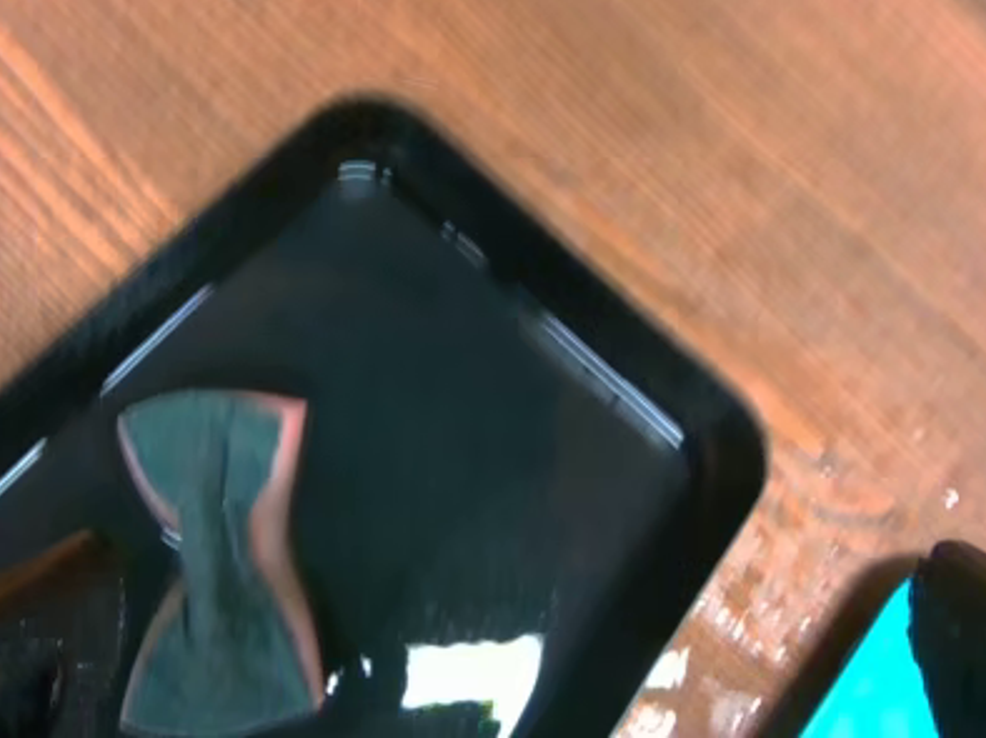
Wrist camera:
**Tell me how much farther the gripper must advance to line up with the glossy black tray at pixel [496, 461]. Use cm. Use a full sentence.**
Along the tool axis, the glossy black tray at pixel [496, 461] sits beyond the tool tip by 15 cm.

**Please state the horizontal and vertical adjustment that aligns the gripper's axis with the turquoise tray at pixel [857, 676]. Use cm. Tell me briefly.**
It's 12 cm right and 18 cm down.

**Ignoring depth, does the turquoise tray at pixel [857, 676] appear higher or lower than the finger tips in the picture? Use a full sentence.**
The turquoise tray at pixel [857, 676] is lower in the picture.

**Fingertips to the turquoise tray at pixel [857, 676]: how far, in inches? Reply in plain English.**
Straight-line range from the fingertips to the turquoise tray at pixel [857, 676]: 10 in.

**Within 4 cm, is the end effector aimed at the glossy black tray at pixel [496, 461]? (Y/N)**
N.

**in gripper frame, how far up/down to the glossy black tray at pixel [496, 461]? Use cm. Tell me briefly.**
It's 10 cm down in the gripper's frame.

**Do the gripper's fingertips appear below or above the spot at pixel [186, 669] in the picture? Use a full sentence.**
The gripper's fingertips appear above the spot at pixel [186, 669] in the picture.

